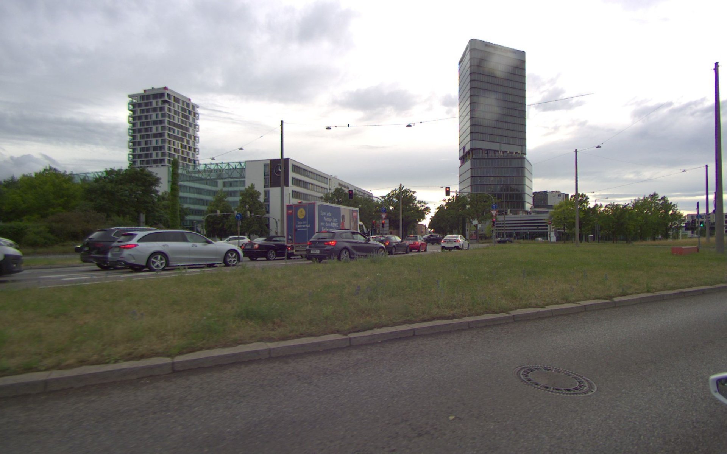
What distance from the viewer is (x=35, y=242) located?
37.7 metres

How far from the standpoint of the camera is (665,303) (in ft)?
24.9

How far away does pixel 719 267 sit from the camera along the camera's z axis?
497 inches

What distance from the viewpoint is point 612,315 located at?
6.29m

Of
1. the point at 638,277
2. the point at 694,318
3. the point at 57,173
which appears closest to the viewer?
the point at 694,318

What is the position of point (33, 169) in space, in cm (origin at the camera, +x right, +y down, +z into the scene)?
(-5816, -1019, 6523)

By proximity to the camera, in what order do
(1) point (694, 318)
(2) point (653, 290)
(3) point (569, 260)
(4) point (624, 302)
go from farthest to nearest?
1. (3) point (569, 260)
2. (2) point (653, 290)
3. (4) point (624, 302)
4. (1) point (694, 318)

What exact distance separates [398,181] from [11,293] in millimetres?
73737

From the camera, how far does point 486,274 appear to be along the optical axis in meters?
9.57

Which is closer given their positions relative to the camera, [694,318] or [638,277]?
[694,318]

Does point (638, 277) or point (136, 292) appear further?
point (638, 277)

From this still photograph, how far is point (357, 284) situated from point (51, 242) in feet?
150

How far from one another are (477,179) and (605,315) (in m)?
36.0

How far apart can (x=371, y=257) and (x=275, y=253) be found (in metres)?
8.58

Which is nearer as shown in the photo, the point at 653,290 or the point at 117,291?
the point at 117,291

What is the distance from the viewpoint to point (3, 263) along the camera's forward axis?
32.4ft

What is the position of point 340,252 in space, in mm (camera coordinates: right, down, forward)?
(-1091, 910, 15503)

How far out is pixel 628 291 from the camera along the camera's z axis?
8.04 meters

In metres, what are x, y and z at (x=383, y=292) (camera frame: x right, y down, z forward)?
(0.33, 1.13, 6.99)

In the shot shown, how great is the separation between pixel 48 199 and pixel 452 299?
7606 cm

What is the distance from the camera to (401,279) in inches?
318

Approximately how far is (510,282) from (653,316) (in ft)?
8.64

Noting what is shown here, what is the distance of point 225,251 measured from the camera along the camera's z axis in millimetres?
15028
